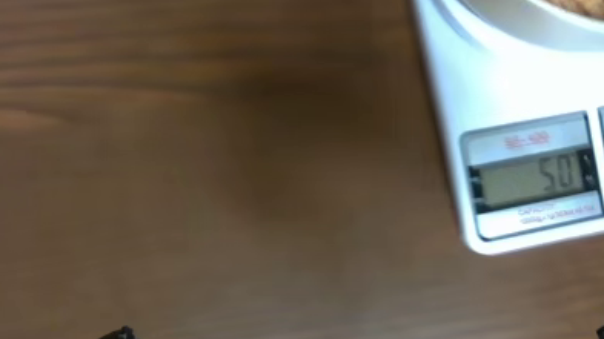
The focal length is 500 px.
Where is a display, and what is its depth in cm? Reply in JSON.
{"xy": [540, 180], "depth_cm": 25.0}
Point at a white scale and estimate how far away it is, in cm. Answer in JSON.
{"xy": [590, 143], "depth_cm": 25.2}
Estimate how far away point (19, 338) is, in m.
0.246
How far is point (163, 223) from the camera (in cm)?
25.6
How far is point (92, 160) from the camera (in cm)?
25.8
